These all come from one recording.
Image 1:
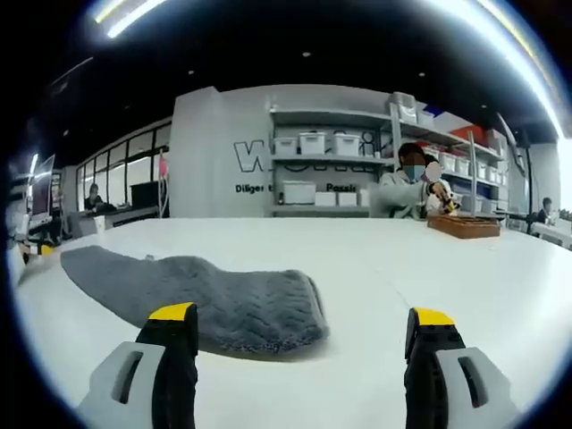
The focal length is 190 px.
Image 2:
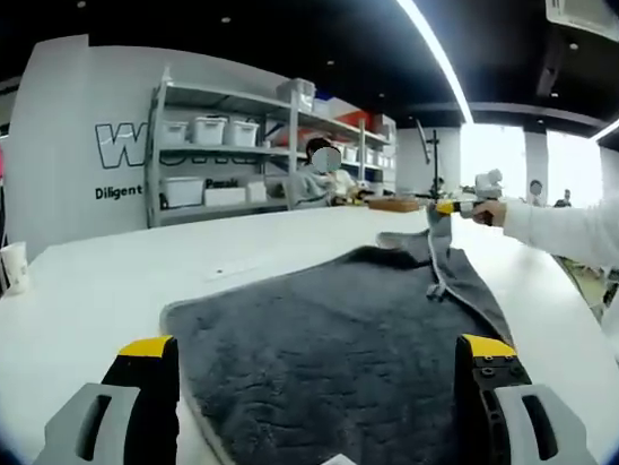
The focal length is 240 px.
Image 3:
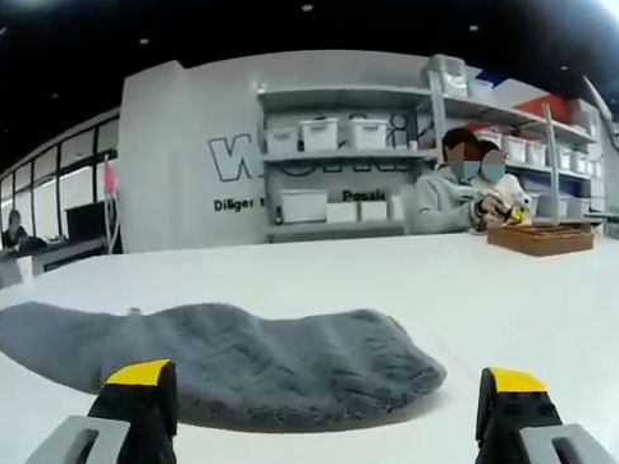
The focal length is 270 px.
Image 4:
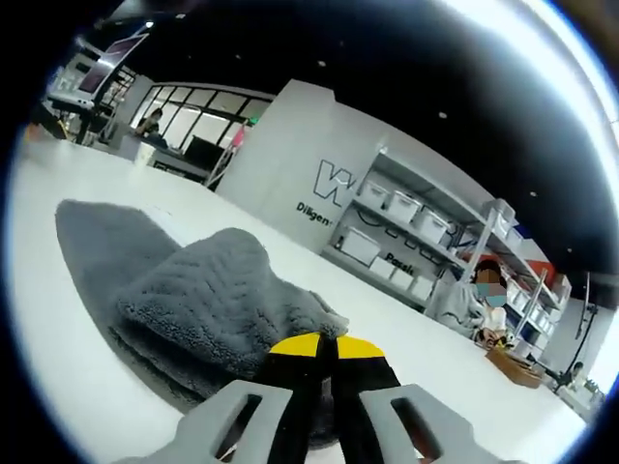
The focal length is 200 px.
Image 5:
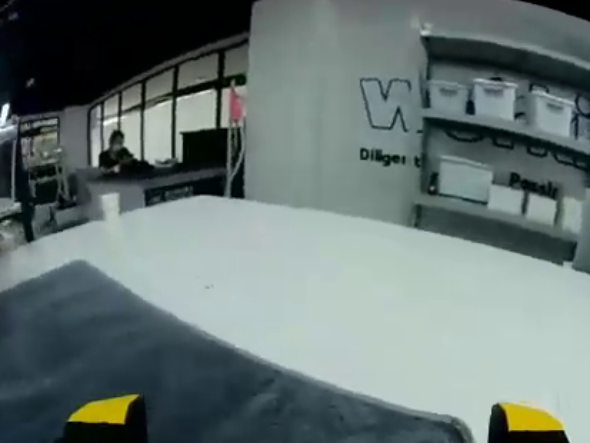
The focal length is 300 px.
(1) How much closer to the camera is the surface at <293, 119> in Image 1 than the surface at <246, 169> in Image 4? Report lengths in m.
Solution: 0.38 m
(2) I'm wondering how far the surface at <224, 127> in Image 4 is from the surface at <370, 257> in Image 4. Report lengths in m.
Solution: 3.60 m
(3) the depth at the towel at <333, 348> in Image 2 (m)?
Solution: 0.19 m
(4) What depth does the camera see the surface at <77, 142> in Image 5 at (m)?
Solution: 5.84 m
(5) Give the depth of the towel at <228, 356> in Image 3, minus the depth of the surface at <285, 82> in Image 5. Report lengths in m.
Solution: -2.45 m
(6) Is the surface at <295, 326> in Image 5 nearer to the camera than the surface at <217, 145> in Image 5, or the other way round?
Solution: the surface at <295, 326> in Image 5
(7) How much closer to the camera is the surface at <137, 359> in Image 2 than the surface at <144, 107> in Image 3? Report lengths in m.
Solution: 2.29 m
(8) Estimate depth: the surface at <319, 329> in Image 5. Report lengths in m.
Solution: 0.34 m
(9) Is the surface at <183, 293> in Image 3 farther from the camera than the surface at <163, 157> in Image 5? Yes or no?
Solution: no
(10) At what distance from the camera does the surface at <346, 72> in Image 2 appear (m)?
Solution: 3.19 m
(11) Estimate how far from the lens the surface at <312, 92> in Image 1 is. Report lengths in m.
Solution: 2.36 m
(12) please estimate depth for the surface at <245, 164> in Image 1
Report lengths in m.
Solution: 2.56 m
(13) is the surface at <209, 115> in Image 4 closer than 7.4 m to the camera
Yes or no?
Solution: yes
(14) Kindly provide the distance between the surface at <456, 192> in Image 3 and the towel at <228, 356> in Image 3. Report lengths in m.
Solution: 1.34 m
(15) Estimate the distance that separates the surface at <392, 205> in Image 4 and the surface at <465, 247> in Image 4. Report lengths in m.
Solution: 1.45 m
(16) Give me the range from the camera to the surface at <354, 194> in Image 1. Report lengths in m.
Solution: 2.26 m
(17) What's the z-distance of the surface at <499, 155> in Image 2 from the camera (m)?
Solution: 4.23 m
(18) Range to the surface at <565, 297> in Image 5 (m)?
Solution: 0.41 m
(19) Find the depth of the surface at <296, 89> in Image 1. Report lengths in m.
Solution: 2.35 m
